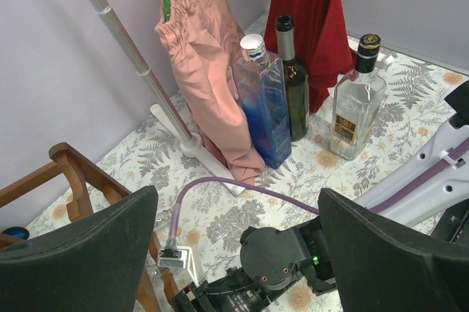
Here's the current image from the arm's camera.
Q1. What is the distance between the camera and the metal pole? Reply in plain English.
A1. The camera is separated from the metal pole by 40.0 cm.

Q2. Tell me whether the jaws would still fall short of the pink garment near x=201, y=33 once pushed 82 cm along their axis.
A2. No.

Q3. Left of the end effector or right of it, where's the black-and-gold label near x=343, y=127? Reply in plain English.
A3. With the gripper as reference, the black-and-gold label near x=343, y=127 sits to the right.

Q4. remaining fingertip advance to the black-and-gold label near x=343, y=127? Reply in plain English.
A4. The axial distance from the jaws to the black-and-gold label near x=343, y=127 is 30.4 cm.

Q5. is the gripper right of the pink garment
A5. Yes.

